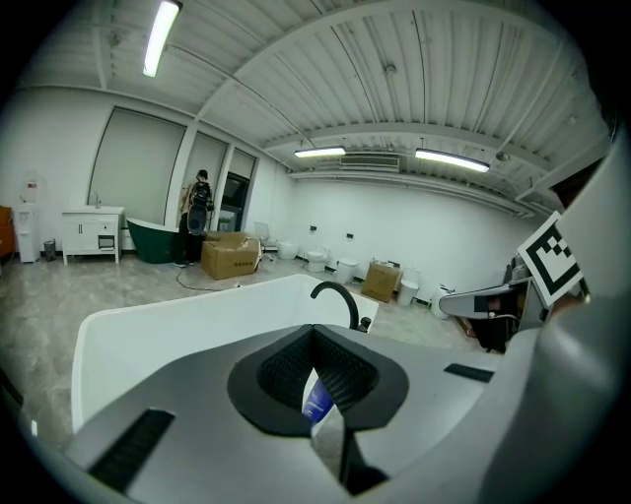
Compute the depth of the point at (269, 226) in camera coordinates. About 4.21 m.
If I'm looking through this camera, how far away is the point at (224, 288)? About 1.77 m.
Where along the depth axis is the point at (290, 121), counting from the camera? About 1.91 m.
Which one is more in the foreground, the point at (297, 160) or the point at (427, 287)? The point at (427, 287).
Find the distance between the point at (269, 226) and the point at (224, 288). About 2.75 m.
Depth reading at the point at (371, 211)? About 3.38 m.
